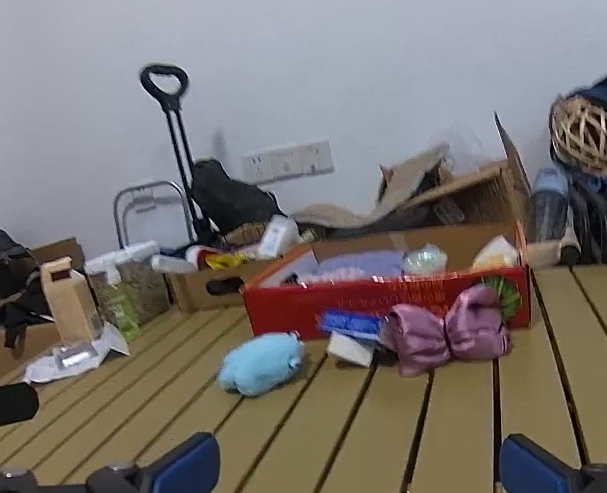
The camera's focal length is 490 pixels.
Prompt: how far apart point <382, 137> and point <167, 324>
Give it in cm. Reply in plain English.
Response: The distance from point <382, 137> to point <167, 324> is 76.2 centimeters.

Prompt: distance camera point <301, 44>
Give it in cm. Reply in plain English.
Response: The estimated depth of point <301, 44> from the camera is 126.7 centimeters.

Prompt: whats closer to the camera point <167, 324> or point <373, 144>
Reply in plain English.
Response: Of point <167, 324> and point <373, 144>, nearest the camera position is point <167, 324>.

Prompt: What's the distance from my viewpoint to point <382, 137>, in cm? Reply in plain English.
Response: Seen from the camera, point <382, 137> lies at a depth of 125.2 centimeters.

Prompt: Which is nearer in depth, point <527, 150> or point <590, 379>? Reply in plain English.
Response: Measured from the camera, the closer of point <527, 150> and point <590, 379> is point <590, 379>.

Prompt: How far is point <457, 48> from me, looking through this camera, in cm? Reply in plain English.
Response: In this image, the depth of point <457, 48> is roughly 113.3 centimeters.

